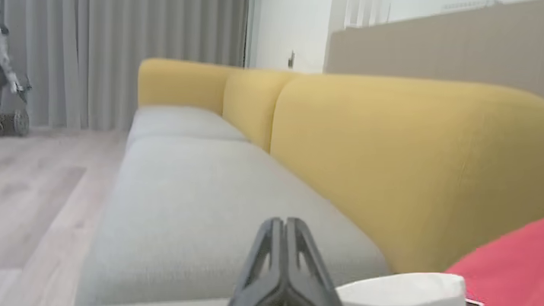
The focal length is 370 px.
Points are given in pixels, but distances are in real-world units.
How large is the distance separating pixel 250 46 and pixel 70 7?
1.551 metres

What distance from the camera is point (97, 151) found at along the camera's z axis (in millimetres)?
2665

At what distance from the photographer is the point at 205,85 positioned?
2839 mm

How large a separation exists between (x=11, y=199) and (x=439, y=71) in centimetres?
180.0

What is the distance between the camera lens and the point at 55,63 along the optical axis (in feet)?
10.981

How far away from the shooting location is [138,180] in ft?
3.072

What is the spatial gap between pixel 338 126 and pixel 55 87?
10.368ft

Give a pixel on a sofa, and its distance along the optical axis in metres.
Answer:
[190,196], 0.823 metres

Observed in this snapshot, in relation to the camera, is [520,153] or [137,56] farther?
[137,56]

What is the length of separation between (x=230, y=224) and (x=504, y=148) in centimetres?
50.9

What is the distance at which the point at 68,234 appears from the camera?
1.360 meters

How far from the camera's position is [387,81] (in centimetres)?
97.7

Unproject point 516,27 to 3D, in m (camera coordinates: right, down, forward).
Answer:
(0.592, -0.303, 0.907)

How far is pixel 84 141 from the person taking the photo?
291.1 centimetres

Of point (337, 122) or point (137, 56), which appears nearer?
point (337, 122)

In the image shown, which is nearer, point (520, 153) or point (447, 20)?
point (520, 153)

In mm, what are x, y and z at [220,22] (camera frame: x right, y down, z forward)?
(-482, -1219, 3677)

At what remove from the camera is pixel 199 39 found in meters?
3.653
